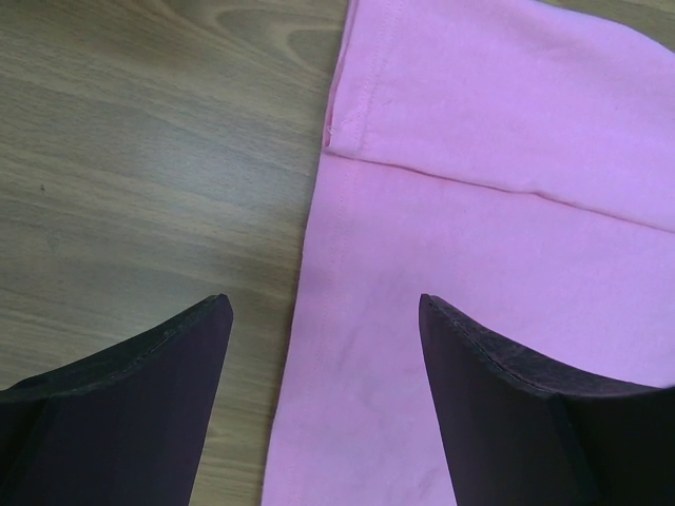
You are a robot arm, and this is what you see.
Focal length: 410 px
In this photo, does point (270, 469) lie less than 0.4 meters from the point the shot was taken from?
yes

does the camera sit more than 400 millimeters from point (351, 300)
no

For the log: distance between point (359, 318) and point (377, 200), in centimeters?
6.5 centimeters

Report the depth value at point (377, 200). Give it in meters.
Maybe 0.223 meters.

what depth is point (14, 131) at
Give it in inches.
It's 7.7 inches away.

